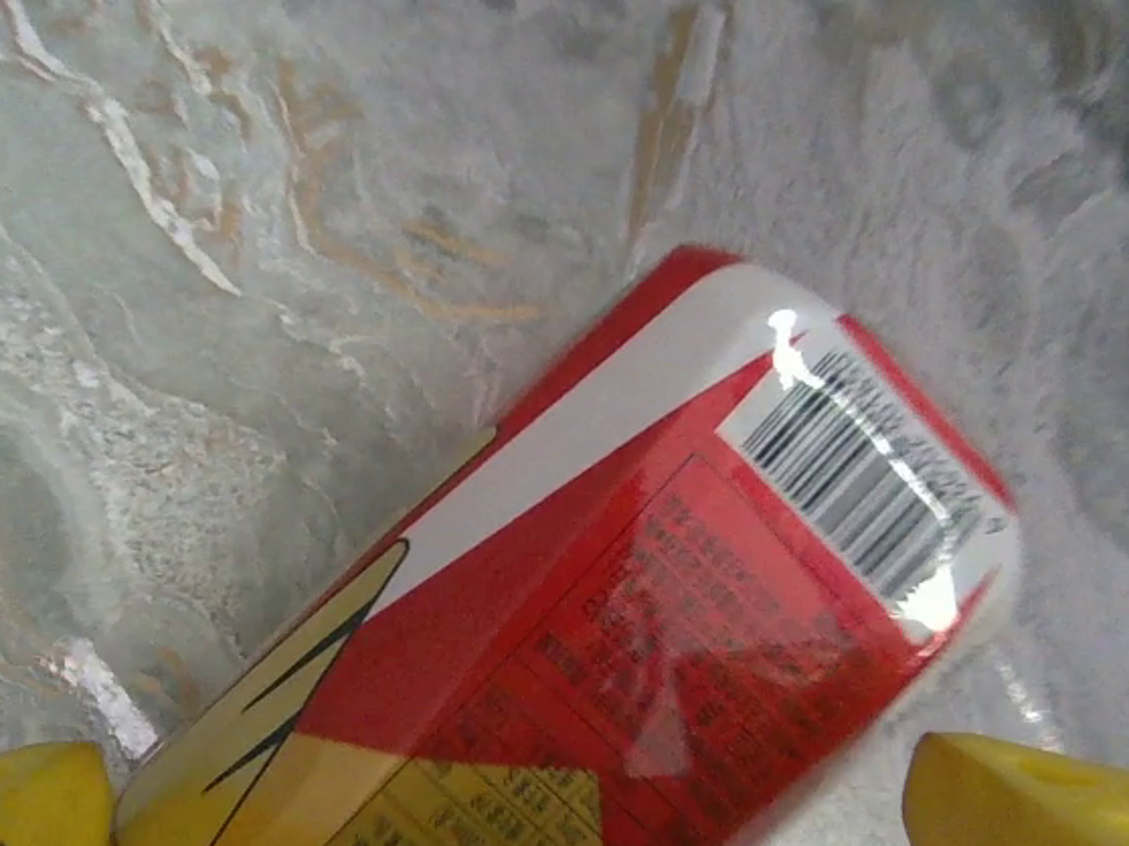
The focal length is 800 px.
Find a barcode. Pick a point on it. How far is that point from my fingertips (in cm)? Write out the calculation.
Where the fingertips would meet: at (502, 783), depth ≈ 9.3 cm
Barcode: at (820, 452), depth ≈ 8.6 cm
Ahead = object depth − fingertip depth = 8.6 − 9.3 = -0.7 cm
Right of the fingertips ≈ 3.5 cm
Down from the fingertips ≈ -3.9 cm
Distance = √(ahead² + right² + down²) = √((-0.7)² + 3.5² + (-3.9)²) = 5.3 cm
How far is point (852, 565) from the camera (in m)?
0.087
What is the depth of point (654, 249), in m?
0.153
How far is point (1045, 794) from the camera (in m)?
0.072
